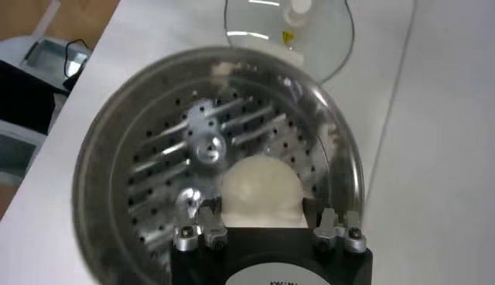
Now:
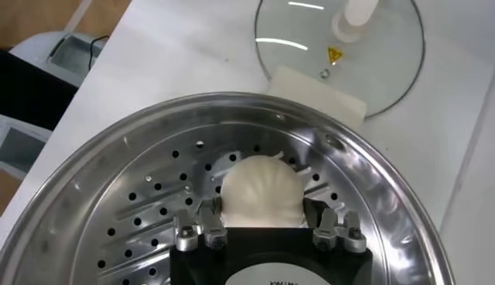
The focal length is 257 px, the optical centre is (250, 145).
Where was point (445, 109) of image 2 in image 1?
[372, 75]
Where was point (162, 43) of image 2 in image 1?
[149, 34]
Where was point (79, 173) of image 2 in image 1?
[121, 103]
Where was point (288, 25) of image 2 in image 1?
[250, 16]
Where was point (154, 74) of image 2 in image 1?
[144, 59]
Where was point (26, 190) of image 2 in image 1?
[42, 159]
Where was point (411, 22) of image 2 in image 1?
[343, 11]
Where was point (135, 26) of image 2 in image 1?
[125, 21]
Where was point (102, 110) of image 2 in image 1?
[103, 90]
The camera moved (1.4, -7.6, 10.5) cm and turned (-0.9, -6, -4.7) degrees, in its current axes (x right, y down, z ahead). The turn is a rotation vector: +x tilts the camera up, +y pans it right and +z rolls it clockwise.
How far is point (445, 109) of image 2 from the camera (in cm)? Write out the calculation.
Match in image 1: (372, 75)
Lens distortion: small
Corrected for the turn = (372, 75) rotated by (0.9, 6, 4.7) degrees = (413, 78)
Shift in x = 413 − 445 = -32 px
Pixels from centre = 413 − 250 = 163 px
Depth = (focal length × move right − pixels from centre × move ahead) / shift = (257 × 1.4 − 163 × 10.5) / (-32) = (359.8 − 1711.5) / (-32) = -1351.7 / (-32) = 42.2 cm
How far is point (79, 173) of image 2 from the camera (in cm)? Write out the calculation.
Match in image 1: (121, 103)
Lens distortion: small
Corrected for the turn = (121, 103) rotated by (0.9, 6, 4.7) degrees = (157, 92)
Shift in y = 92 − 173 = -81 px
Pixels from centre = 92 − 145 = -53 px
Depth = (focal length × move down − pixels from centre × move ahead) / shift = (257 × (-7.6) − (-53) × 10.5) / (-81) = (-1953.2 − (-556.5)) / (-81) = -1396.7 / (-81) = 17.2 cm
